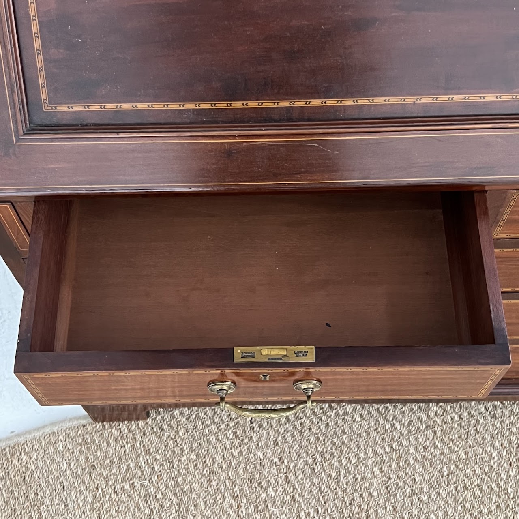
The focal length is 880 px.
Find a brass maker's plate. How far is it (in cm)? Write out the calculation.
Location: (274, 354)
Edge pixels: (234, 354), (315, 353)
Apparent size = sqrt((315 - 234)**2 + (354 - 353)**2) = 81 px
True size ~ 7.5 cm
Depth = focal length * true size / apparent size = 880 * 7.5 / 81 = 81.5 cm
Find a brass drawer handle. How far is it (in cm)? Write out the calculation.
Location: (264, 413)
Edge pixels: (207, 388), (315, 404)
Apparent size = sqrt((315 - 207)**2 + (404 - 388)**2) = 109 px
True size ~ 10.5 cm
Depth = focal length * true size / apparent size = 880 * 10.5 / 109 = 84.8 cm
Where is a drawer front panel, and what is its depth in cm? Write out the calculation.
Location: (258, 388)
Edge pixels: (29, 388), (505, 370)
Apparent size = sqrt((505 - 29)**2 + (388 - 370)**2) = 476 px
True size ~ 45.8 cm
Depth = focal length * true size / apparent size = 880 * 45.8 / 476 = 84.7 cm
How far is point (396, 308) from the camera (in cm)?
93.0
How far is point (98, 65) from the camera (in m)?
0.807
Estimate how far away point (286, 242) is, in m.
0.965
